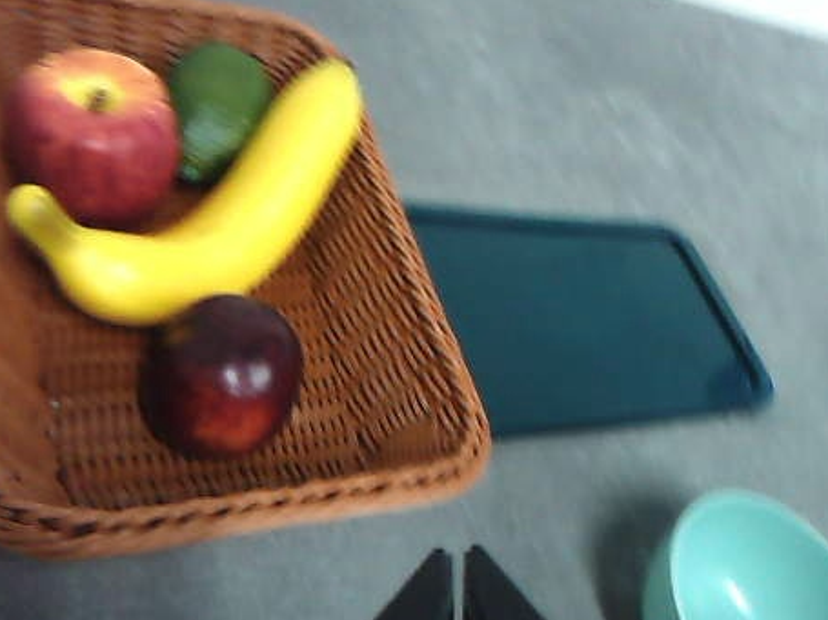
Question: What planar move lines the claw up with the green fruit at (215, 95), no forward motion? A rough figure will do.
Answer: 12 centimetres to the left / 6 centimetres up

Question: How much does the wrist need to advance for the fingertips to be even with the red apple at (95, 130)? A rough figure will do.
Answer: 24 centimetres

Question: Estimate the straight-line distance from the gripper tips to the plum at (222, 375). A rough figure will do.
Answer: 21 centimetres

Question: How far does the yellow banana at (201, 210) sit from the gripper fingertips? A rough figure will do.
Answer: 29 centimetres

Question: How much should the claw move across and up or down to aim at the red apple at (95, 130)? A rough figure will do.
Answer: 15 centimetres to the left / 5 centimetres up

Question: How far forward of the tool tip is the brown wicker basket at (412, 330), along the tool axis? A rough figure will do.
Answer: 26 centimetres

Question: Along the gripper's pointing direction, how far is the fingertip plane from the green fruit at (215, 95)? A rough figure will do.
Answer: 31 centimetres

